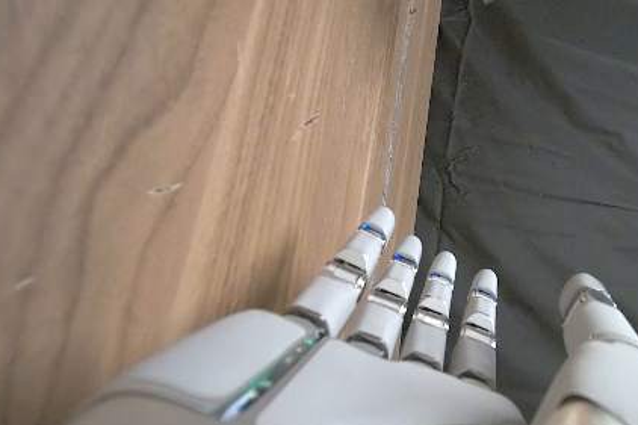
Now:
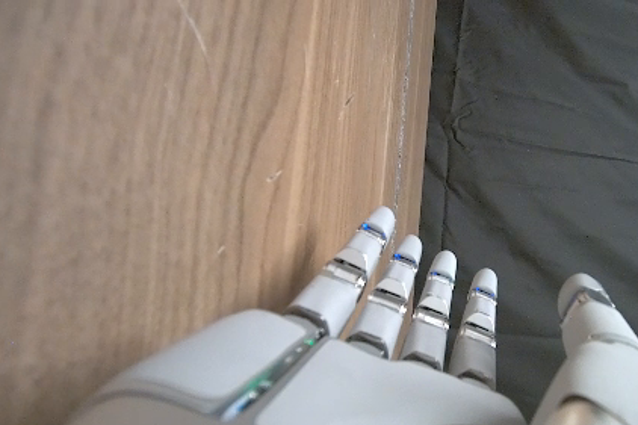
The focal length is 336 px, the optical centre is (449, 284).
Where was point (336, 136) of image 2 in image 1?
[288, 157]
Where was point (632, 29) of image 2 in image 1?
[626, 85]
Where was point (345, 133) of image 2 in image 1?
[303, 156]
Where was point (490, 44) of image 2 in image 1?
[487, 94]
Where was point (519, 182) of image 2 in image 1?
[514, 226]
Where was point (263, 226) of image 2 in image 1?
[137, 253]
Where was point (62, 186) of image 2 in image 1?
out of view
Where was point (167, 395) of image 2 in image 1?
on the gripper
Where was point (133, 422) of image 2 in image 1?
on the gripper
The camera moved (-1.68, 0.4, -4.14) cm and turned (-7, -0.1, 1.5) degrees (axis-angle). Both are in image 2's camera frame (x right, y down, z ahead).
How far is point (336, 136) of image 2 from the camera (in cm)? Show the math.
In image 1: (288, 157)
Lens distortion: small, but non-square pixels can throw off triangulation
Depth by eye ~ 21.5 cm
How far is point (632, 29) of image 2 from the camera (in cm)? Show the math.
In image 1: (626, 85)
Lens distortion: small, but non-square pixels can throw off triangulation
Depth by eye ~ 80.4 cm
